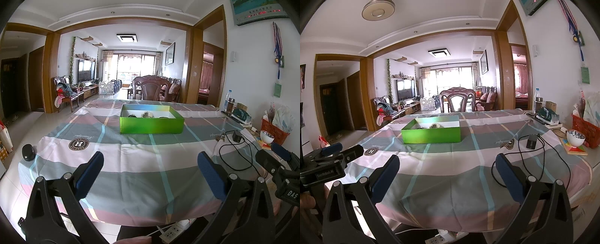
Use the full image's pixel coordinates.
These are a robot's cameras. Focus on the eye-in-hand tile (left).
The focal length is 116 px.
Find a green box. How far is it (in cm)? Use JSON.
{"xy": [152, 128], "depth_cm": 47.7}
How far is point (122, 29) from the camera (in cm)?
291.7
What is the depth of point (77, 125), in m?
0.480
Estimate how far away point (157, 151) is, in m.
0.383
